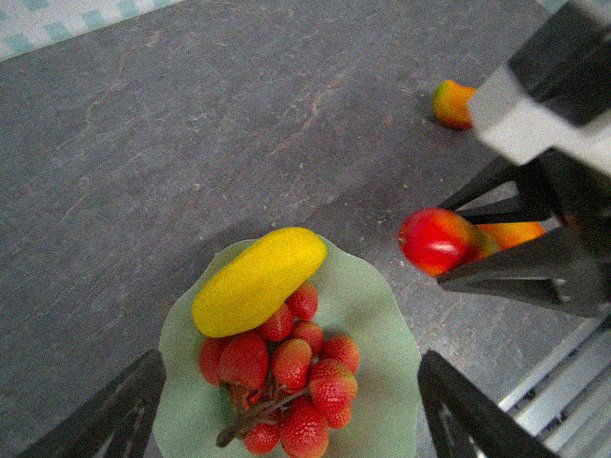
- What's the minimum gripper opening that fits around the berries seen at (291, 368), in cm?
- 3.2 cm.
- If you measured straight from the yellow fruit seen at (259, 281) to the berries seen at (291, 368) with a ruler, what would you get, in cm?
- 7.3 cm.
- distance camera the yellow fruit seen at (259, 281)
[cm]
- 19.9 cm.
